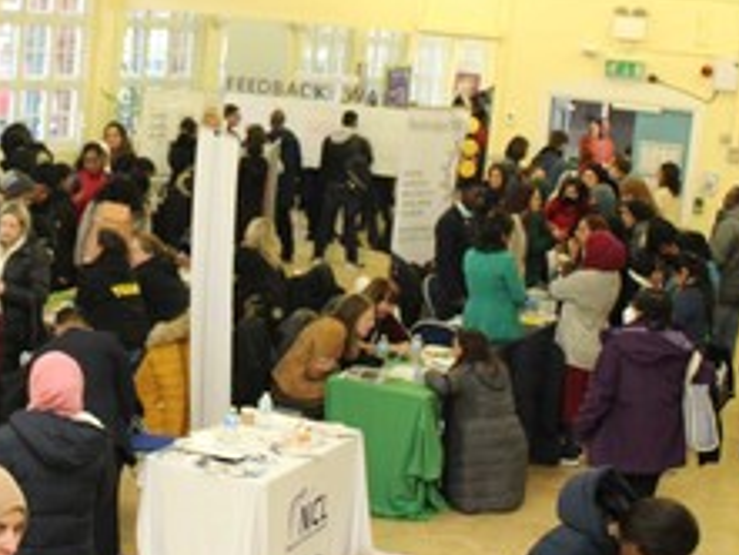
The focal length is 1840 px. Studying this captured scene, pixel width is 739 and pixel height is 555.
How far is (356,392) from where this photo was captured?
9.37 m

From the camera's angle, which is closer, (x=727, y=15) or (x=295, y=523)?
(x=295, y=523)

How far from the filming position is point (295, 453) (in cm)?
808

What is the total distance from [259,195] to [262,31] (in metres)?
4.61

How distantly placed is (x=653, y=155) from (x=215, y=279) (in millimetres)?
9918

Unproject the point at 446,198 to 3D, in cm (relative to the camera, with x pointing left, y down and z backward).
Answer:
(-69, -72, -1705)

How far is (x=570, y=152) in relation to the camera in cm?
1862

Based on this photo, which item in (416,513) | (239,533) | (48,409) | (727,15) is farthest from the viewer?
(727,15)

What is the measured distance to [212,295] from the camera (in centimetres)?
892

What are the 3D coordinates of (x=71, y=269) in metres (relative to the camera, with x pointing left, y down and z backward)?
(2.09, -0.06, -12.84)

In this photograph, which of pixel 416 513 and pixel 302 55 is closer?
pixel 416 513

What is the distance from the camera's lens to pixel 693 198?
59.0 feet

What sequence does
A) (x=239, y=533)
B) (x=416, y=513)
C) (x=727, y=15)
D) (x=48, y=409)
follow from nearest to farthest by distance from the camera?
1. (x=48, y=409)
2. (x=239, y=533)
3. (x=416, y=513)
4. (x=727, y=15)

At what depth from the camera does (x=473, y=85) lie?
62.0ft

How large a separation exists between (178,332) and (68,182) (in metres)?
4.66

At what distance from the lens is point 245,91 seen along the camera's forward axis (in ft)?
61.5

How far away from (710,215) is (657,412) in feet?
31.4

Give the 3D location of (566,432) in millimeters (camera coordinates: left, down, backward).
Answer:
(-1135, 906, -10936)

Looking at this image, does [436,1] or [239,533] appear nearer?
[239,533]

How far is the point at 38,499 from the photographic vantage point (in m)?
5.61

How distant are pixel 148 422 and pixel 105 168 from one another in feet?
17.3

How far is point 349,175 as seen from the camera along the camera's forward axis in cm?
1733

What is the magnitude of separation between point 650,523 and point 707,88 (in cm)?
1385
